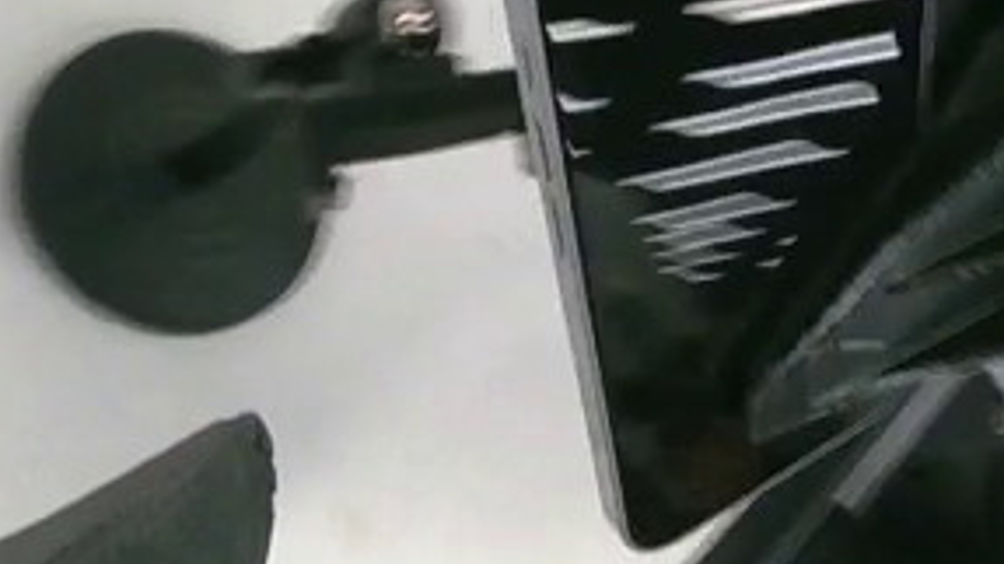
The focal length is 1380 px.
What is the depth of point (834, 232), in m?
0.24
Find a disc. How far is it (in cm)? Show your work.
Pixel: (180, 250)
Endpoints: (63, 66), (267, 302)
Size in the image = √((267 − 63)² + (302 − 66)²) = 312 px
Physical size ≈ 10.7 cm
Distance = focal length × physical size ÷ size in the image = 1380 × 10.7 ÷ 312 = 47.3 cm
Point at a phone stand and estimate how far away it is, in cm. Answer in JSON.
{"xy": [180, 152], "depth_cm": 48.6}
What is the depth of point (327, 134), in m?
0.36
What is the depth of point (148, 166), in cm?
47.9
